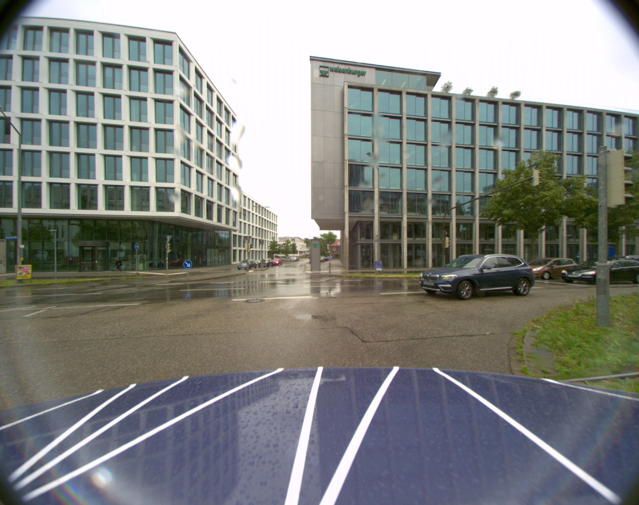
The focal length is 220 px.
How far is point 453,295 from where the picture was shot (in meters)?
8.32

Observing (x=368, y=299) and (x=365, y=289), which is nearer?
(x=368, y=299)

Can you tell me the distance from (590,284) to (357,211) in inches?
845

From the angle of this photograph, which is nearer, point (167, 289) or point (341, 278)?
point (167, 289)

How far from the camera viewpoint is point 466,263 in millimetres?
9938

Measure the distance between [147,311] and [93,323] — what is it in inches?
53.6

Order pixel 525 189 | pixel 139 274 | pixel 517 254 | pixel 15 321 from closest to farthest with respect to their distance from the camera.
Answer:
pixel 15 321 → pixel 525 189 → pixel 139 274 → pixel 517 254

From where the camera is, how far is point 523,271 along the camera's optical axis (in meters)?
9.04

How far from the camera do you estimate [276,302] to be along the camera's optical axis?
8456 millimetres

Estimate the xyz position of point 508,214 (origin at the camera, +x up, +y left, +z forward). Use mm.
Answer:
(3583, -16511, 19721)

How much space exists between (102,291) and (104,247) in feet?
73.6

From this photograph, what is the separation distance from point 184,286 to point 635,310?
18.5 metres

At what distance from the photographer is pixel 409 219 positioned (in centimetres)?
3088

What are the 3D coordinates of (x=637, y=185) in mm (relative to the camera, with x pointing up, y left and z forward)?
(6404, -29110, 20601)

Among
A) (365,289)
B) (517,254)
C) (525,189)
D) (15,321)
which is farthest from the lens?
(517,254)

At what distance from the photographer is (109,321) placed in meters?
6.12

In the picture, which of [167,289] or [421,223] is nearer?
[167,289]

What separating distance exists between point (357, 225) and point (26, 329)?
32.8 meters

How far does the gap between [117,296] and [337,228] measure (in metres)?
34.2

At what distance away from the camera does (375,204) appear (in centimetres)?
2995

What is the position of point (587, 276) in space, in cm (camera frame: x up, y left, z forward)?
(-122, -1540, 1297)

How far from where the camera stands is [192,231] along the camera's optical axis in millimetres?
36083

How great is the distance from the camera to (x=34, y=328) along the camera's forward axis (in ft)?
18.1
